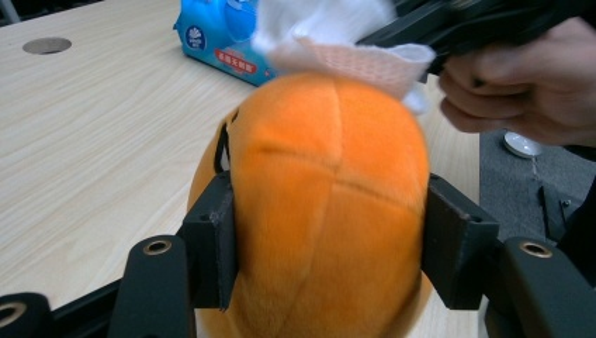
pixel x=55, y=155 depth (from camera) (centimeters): 24.8
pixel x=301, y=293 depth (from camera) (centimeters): 7.7
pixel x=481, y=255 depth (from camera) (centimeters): 7.1
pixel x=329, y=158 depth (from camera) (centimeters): 7.6
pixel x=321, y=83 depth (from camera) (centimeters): 8.6
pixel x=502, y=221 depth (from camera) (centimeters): 108.1
